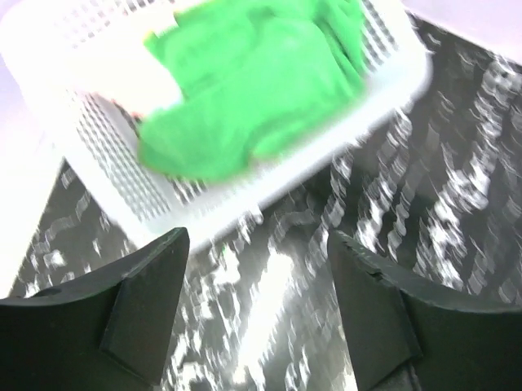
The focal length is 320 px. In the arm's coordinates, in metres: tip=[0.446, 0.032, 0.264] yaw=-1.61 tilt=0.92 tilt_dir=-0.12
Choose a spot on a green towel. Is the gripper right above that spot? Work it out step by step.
Green towel: pixel (263, 69)
Spot straight below the gripper: (237, 222)
Error right in the picture ~ 0.021 m
Error up in the picture ~ 0.162 m
Picture right, in the arm's axes = (cos(yaw), sin(yaw)) = (cos(-1.61), sin(-1.61)) = (-0.039, -0.999)
Picture up, in the arm's axes = (-sin(yaw), cos(yaw)) = (0.999, -0.039)
Move = error right * picture right + error up * picture up = 0.021 * (-0.039, -0.999) + 0.162 * (0.999, -0.039) = (0.161, -0.027) m
New position = tip + move = (0.446, 0.032) + (0.161, -0.027) = (0.607, 0.005) m
Length of the move = sqrt(0.161**2 + (-0.027)**2) = 0.163 m
Lined up (within 0.02 m)? 0.163 >= 0.02, so no
